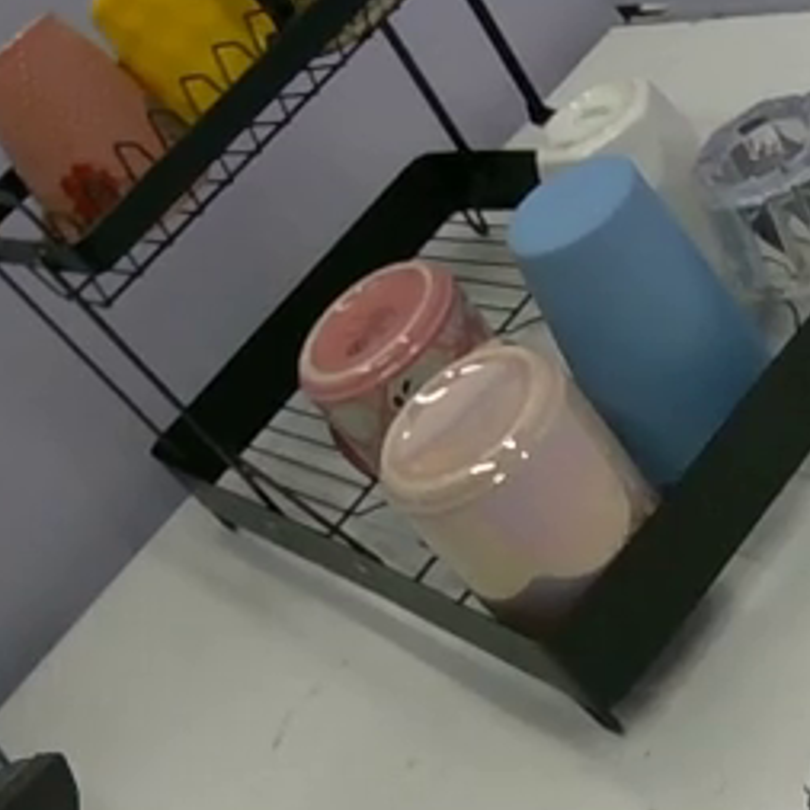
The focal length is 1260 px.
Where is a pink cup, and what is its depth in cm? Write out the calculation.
Pixel: (401, 324)
Opposite edges: (327, 420), (450, 273)
Size in pixels = √((450 - 327)² + (420 - 273)²) = 192 px
Physical size ≈ 8.5 cm
Depth = focal length · physical size / size in pixels = 1260 · 8.5 / 192 = 55.8 cm
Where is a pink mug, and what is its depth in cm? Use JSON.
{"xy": [52, 94], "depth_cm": 57.1}
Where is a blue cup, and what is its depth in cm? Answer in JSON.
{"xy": [657, 340], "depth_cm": 51.4}
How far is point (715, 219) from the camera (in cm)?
55.2
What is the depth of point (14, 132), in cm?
58.1
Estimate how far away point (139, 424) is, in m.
0.885
